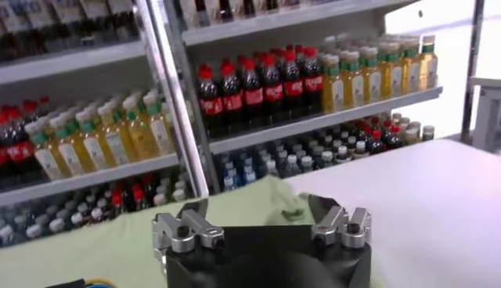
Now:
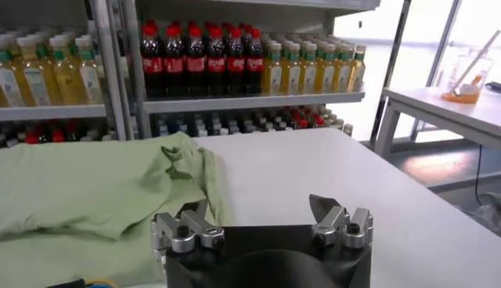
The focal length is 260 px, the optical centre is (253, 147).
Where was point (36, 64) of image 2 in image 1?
[114, 128]
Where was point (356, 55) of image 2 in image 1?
[424, 47]
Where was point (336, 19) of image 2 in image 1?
[387, 15]
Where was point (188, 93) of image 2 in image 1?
[250, 126]
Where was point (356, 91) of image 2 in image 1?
[431, 88]
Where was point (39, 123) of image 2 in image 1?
[120, 179]
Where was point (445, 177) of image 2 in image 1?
out of view
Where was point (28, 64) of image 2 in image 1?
[108, 129]
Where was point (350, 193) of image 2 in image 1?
out of view
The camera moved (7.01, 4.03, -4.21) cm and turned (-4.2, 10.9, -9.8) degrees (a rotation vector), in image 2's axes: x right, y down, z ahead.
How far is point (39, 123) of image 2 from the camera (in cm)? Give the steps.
Match in image 1: (120, 179)
Lens distortion: small
With the camera's turn undone = (120, 179) rotated by (4.2, -10.9, 9.8) degrees = (48, 132)
Disparity in x = 48 − 39 = 9 px, too small to triangulate
Depth by eye ≈ 95.3 cm
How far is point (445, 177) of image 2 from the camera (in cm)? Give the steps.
Match in image 1: out of view, so can't triangulate
Depth by eye ≈ 185.1 cm
